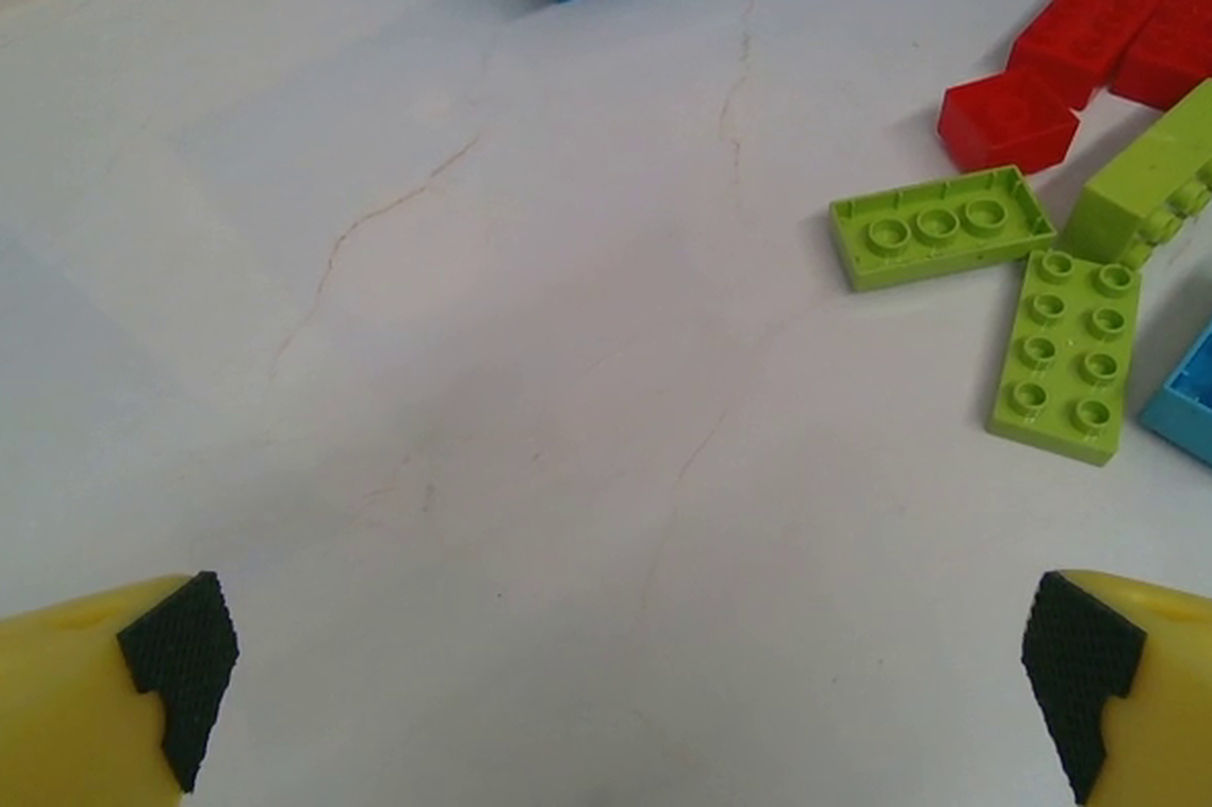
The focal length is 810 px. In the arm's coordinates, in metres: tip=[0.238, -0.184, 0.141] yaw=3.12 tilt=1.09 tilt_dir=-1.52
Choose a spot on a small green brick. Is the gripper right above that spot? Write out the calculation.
Small green brick: at (983, 218)
Where the gripper would land: (694, 767)
Error right in the picture ≈ 0.106 m
Error up in the picture ≈ 0.153 m
Picture right, in the arm's axes = (cos(yaw), sin(yaw)) = (cos(3.12), sin(3.12)) = (-1.000, 0.022)
Picture up, in the arm's axes = (-sin(yaw), cos(yaw)) = (-0.022, -1.000)
Move = error right × picture right + error up × picture up = 0.106 × (-1.000, 0.022) + 0.153 × (-0.022, -1.000) = (-0.109, -0.151) m
Goal = tip + move = (0.238, -0.184) + (-0.109, -0.151) = (0.129, -0.335) m
Length of the move = √((-0.109)² + (-0.151)²) = 0.186 m
Lined up (within 0.02 m)? 0.186 ≥ 0.02, so no
